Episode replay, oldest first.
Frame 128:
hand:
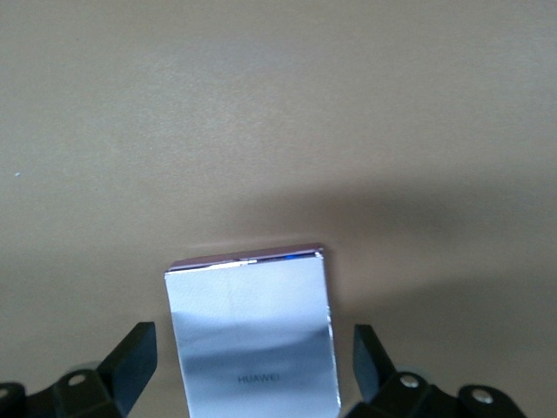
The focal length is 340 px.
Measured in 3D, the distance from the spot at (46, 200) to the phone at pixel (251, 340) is 129 millimetres.
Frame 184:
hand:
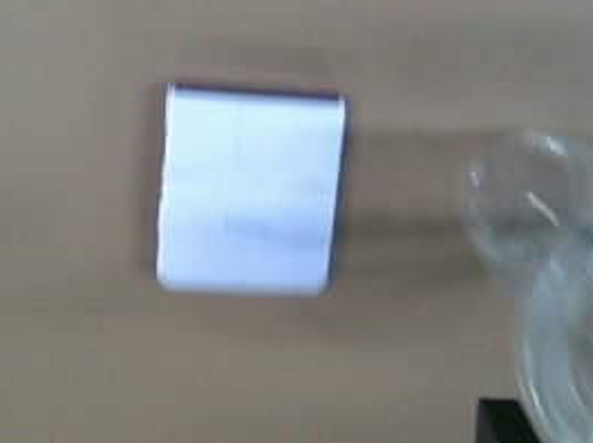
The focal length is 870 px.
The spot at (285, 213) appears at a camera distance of 377 millimetres.
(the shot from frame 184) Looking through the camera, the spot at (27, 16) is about 348 millimetres away.
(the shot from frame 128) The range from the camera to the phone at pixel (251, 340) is 155 millimetres.
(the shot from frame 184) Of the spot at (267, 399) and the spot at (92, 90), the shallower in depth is the spot at (92, 90).
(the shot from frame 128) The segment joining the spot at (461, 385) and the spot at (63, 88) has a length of 250 millimetres.
